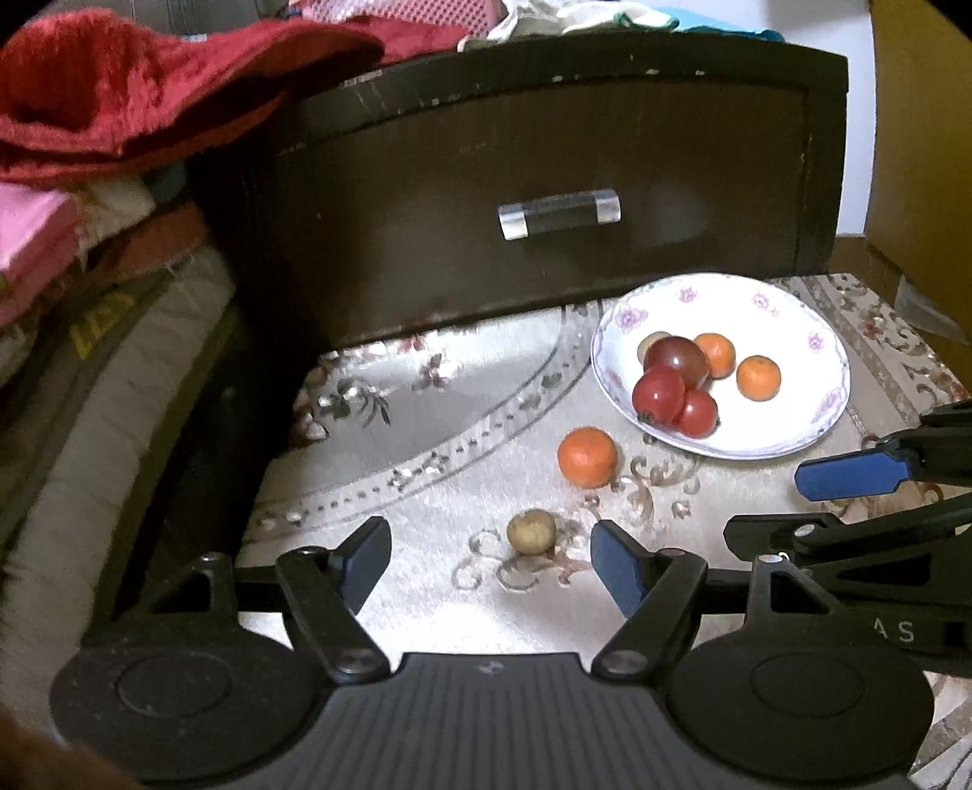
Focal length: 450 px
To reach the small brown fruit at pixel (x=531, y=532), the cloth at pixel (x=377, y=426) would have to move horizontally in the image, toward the right.
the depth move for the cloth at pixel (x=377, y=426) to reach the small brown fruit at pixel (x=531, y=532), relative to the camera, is closer
